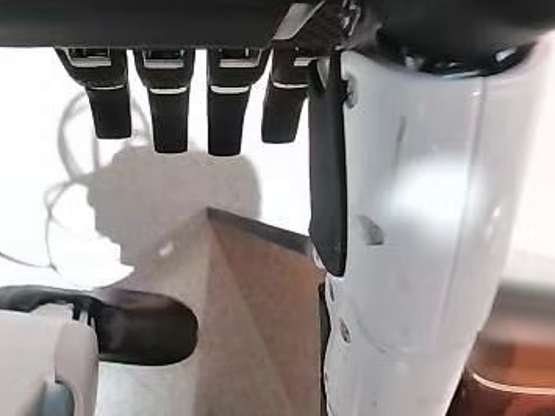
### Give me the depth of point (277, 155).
about 53.4 cm

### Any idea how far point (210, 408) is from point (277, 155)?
about 25.6 cm

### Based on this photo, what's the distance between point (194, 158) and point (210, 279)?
about 12.0 cm

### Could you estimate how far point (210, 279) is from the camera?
about 49.4 cm

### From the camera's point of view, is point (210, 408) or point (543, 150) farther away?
point (543, 150)

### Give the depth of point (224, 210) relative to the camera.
about 50.7 cm

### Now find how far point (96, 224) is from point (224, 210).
about 12.6 cm

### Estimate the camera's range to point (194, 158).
about 50.3 cm

